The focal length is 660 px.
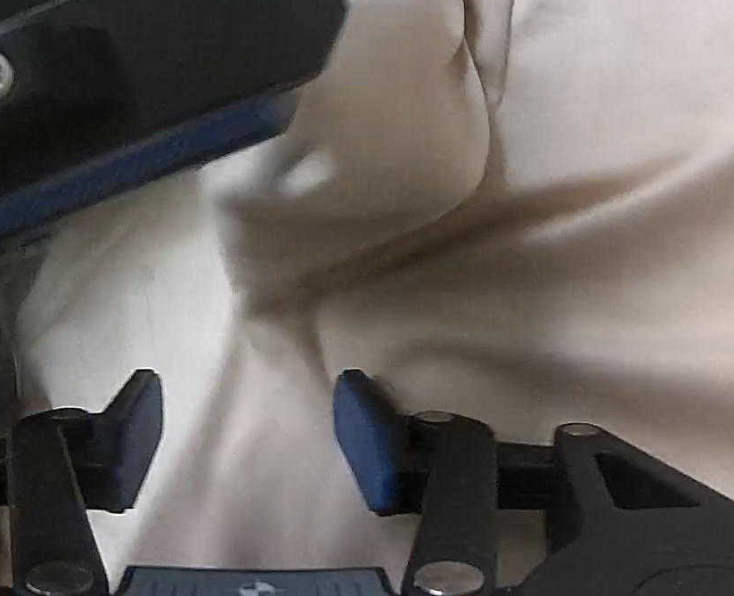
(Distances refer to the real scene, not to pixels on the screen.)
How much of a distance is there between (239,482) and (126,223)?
0.126m

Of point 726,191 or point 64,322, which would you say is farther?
point 64,322

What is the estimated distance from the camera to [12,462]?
7.8 centimetres

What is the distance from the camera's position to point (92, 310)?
0.248 metres

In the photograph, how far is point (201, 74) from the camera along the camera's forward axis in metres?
0.069

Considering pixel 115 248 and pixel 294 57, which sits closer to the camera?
pixel 294 57

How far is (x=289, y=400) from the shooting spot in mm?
181

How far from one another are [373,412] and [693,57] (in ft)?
0.375

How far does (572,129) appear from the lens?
154 millimetres

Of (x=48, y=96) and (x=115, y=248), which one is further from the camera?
(x=115, y=248)

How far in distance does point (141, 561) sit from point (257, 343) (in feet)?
0.262

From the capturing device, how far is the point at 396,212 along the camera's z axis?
0.157 metres

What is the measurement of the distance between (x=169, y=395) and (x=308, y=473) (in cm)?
6.6

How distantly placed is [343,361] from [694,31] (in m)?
0.124

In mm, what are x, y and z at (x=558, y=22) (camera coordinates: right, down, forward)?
(55, -73, 165)

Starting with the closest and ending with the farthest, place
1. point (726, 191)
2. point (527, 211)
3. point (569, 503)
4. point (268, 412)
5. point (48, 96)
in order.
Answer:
point (48, 96), point (569, 503), point (726, 191), point (527, 211), point (268, 412)

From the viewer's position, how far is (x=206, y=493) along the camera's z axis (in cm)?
18.6

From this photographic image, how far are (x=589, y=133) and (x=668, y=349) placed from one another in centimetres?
5.7

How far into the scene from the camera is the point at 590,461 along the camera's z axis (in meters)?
0.087

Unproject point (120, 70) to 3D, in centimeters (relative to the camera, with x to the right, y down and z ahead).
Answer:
(-2.6, -2.5, 6.5)

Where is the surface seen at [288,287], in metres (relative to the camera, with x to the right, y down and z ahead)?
(-0.021, -0.003, 0.178)

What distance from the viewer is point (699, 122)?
0.136 meters

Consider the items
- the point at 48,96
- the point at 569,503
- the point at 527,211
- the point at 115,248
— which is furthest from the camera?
the point at 115,248
